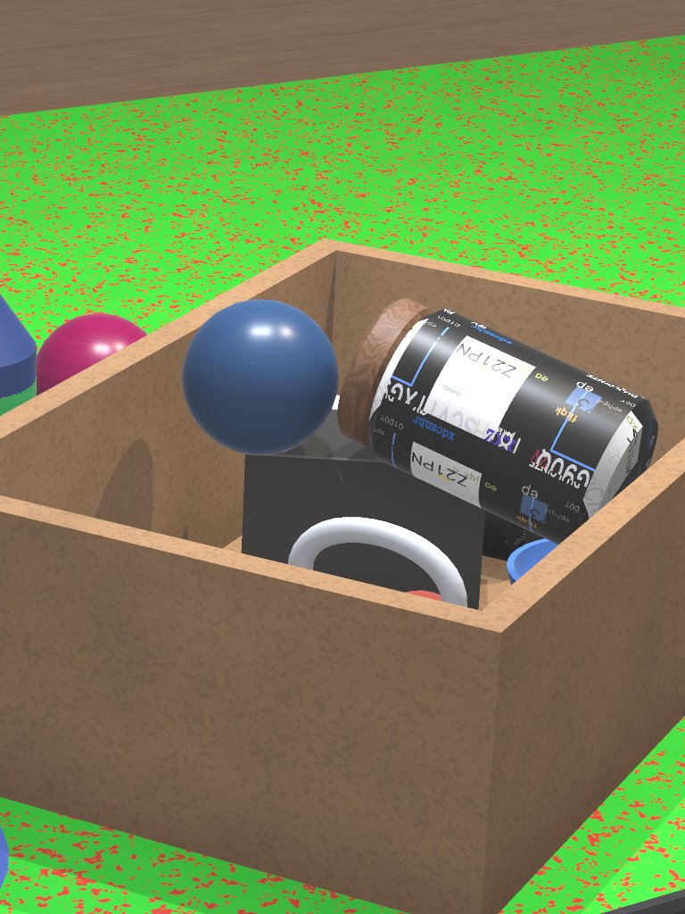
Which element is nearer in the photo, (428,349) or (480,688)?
(480,688)

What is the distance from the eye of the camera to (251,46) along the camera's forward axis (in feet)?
17.86

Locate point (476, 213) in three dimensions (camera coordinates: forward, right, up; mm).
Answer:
(2006, 85, 153)

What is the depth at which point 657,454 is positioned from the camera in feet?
4.85

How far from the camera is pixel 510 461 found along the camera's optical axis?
1.30 m

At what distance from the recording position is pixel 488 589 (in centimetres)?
144.3

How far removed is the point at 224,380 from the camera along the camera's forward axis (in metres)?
1.33

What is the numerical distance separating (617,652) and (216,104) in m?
1.05

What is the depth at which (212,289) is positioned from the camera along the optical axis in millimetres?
1838

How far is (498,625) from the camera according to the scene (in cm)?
112.0

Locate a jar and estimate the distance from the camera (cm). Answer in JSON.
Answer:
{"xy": [493, 419], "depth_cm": 129.8}

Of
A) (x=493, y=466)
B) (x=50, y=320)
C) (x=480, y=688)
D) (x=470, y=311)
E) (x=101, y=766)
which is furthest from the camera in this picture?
(x=50, y=320)

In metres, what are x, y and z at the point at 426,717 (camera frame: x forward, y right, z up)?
(1.138, 0.030, -0.093)

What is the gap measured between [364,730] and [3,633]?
15.4 cm

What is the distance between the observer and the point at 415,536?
47.89 inches

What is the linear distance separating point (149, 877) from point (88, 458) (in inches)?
8.71

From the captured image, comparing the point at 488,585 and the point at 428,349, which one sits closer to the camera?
the point at 428,349

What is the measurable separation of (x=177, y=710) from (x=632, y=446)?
234mm
